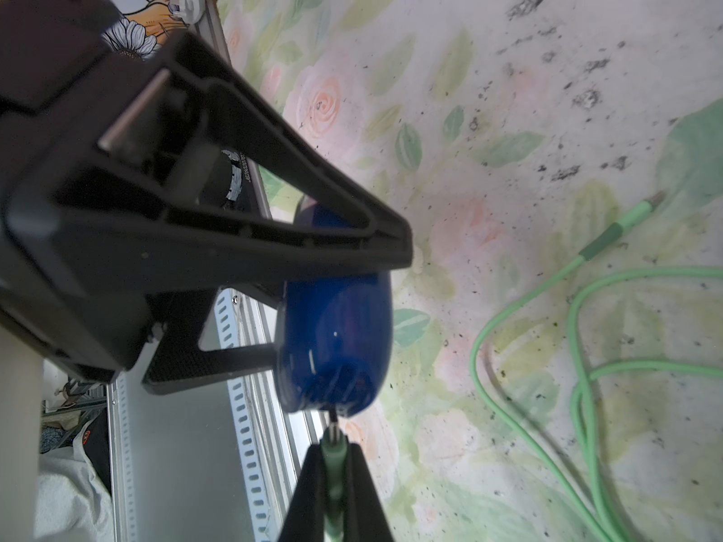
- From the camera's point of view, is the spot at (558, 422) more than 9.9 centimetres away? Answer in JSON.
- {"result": true}
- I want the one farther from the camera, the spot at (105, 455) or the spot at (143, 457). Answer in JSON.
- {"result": "spot at (105, 455)"}
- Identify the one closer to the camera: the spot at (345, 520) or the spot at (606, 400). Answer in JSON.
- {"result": "spot at (345, 520)"}
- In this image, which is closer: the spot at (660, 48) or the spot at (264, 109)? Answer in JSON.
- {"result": "spot at (264, 109)"}
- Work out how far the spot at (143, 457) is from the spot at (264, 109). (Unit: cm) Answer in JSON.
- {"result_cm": 56.5}
